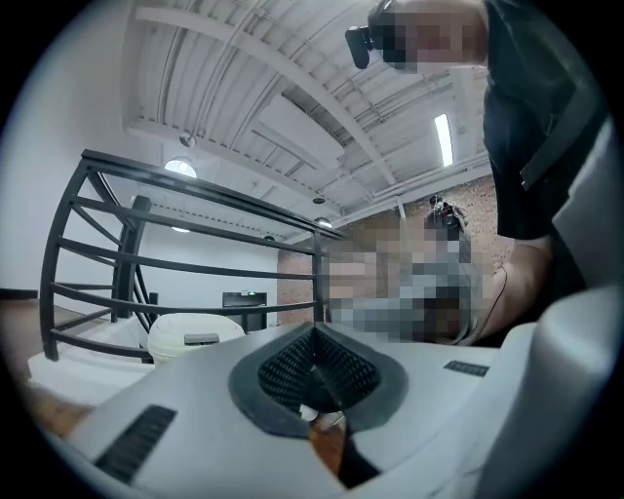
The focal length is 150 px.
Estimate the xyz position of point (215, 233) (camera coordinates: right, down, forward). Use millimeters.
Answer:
(-522, -81, 714)

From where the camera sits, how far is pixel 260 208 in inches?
36.76

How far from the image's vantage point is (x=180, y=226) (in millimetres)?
590

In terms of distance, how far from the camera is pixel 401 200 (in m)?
3.712

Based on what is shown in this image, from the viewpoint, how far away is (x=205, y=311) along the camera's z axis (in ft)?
1.888

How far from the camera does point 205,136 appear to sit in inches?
85.07

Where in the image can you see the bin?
(193, 336)

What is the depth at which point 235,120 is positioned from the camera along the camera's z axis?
199.8cm

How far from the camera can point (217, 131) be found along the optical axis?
2.117 m

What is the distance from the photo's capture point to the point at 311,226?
123.9 cm
